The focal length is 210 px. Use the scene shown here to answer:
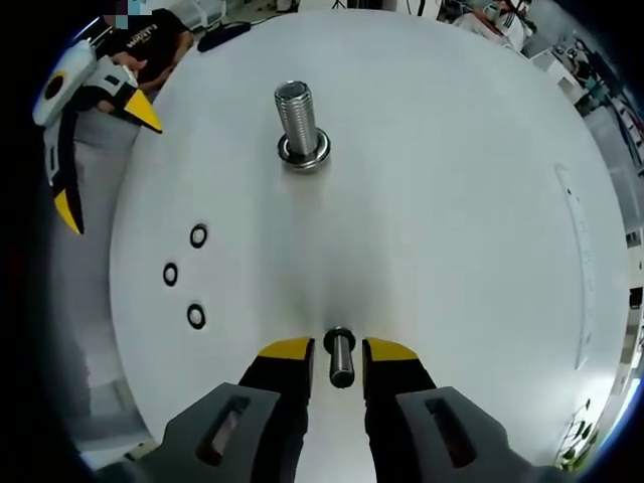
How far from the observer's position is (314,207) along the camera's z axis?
14.5 centimetres

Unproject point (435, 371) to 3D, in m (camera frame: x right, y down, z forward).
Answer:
(0.076, 0.090, 0.120)

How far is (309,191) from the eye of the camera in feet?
0.485

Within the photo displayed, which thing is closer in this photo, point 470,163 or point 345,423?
point 345,423

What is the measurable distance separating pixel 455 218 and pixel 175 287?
0.228 m

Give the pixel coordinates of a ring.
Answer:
(201, 238)

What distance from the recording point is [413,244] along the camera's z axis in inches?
5.44

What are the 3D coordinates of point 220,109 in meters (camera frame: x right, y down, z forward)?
(-0.116, -0.147, 0.172)

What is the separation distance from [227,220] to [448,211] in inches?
6.53

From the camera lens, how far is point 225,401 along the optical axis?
5.0 centimetres

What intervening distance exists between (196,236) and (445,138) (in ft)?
0.749

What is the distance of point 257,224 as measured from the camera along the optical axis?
0.145 meters

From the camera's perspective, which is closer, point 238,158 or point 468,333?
point 468,333

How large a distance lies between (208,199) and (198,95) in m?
0.174

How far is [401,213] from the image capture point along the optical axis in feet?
0.467

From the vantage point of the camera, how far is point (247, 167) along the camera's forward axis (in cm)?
15.5

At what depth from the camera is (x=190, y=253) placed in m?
0.144
